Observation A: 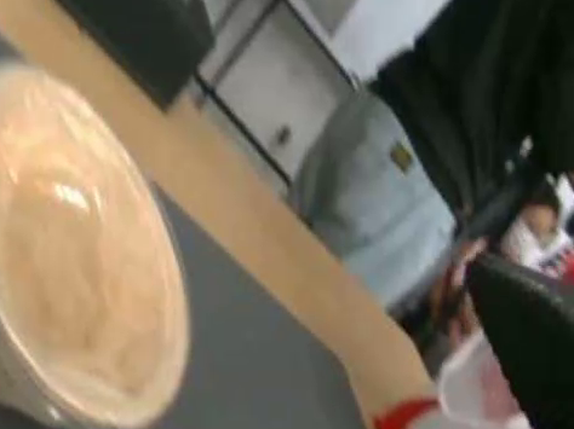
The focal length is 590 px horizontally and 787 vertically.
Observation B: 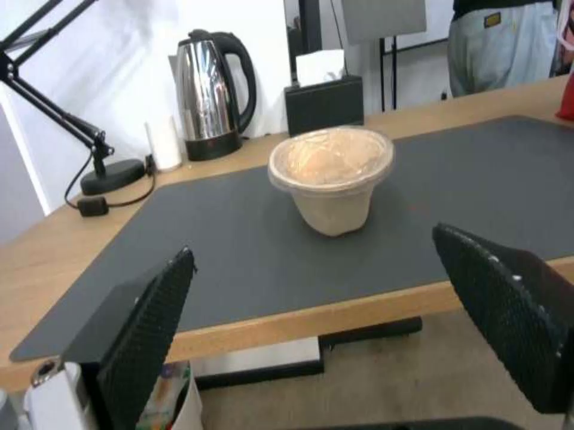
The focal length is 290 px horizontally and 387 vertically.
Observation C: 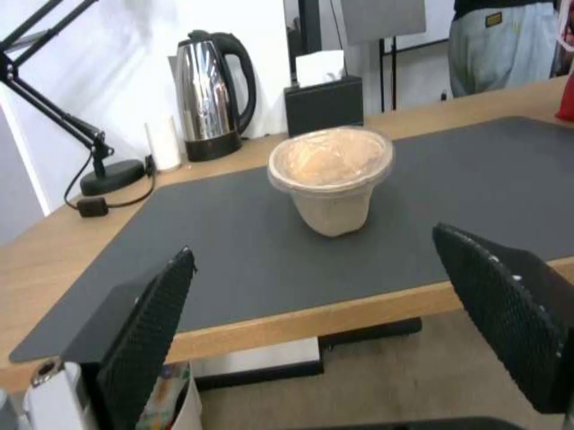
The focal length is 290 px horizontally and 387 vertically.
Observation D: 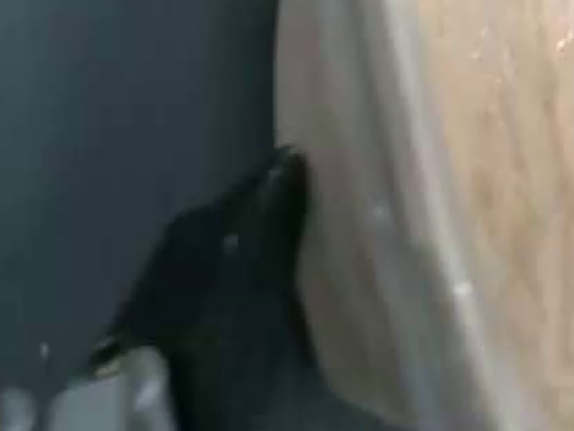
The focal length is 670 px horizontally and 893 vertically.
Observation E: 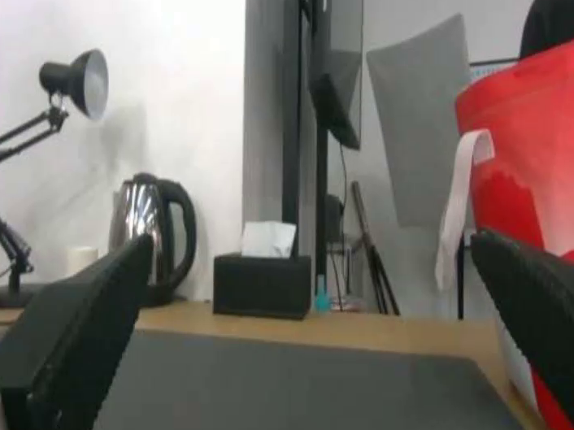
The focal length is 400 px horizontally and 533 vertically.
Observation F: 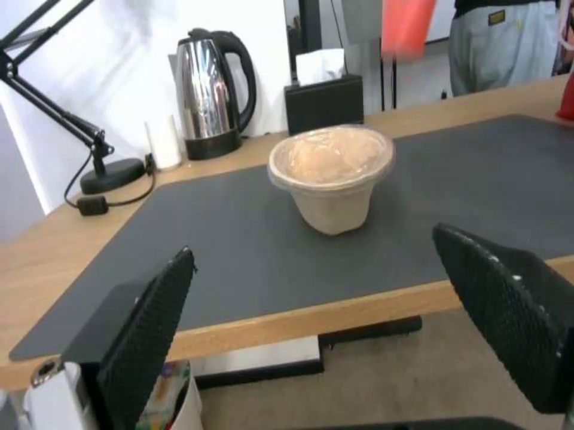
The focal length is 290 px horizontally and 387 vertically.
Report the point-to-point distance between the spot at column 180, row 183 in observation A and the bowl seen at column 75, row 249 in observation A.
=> 30.2 cm
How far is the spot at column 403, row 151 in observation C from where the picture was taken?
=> 53.5 cm
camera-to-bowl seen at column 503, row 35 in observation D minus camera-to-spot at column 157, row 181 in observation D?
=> 3.7 cm
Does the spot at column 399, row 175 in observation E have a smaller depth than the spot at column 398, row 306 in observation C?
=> no
